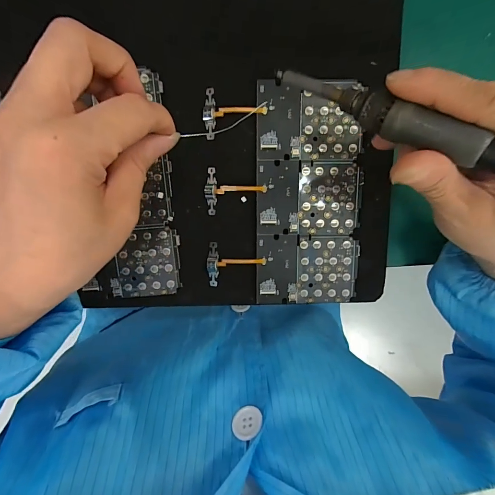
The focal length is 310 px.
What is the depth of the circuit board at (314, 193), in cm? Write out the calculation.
Edge pixels: (256, 198), (358, 198)
Actual size ≈ 7.7 cm
Size in the image = 358 - 256 = 102 px
Depth = focal length × actual size / size in the image = 310 × 7.7 / 102 = 23.4 cm
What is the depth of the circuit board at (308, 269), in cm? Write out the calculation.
Edge pixels: (256, 268), (357, 268)
Actual size ≈ 8.0 cm
Size in the image = 357 - 256 = 101 px
Depth = focal length × actual size / size in the image = 310 × 8.0 / 101 = 24.6 cm
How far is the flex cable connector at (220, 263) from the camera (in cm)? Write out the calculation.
Edge pixels: (205, 264), (266, 263)
Actual size ≈ 4.8 cm
Size in the image = √((266 - 205)² + (264 - 263)²) = 61 px
Depth = focal length × actual size / size in the image = 310 × 4.8 / 61 = 24.4 cm
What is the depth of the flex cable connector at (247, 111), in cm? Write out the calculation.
Edge pixels: (202, 113), (267, 113)
Actual size ≈ 4.7 cm
Size in the image = 267 - 202 = 65 px
Depth = focal length × actual size / size in the image = 310 × 4.7 / 65 = 22.4 cm
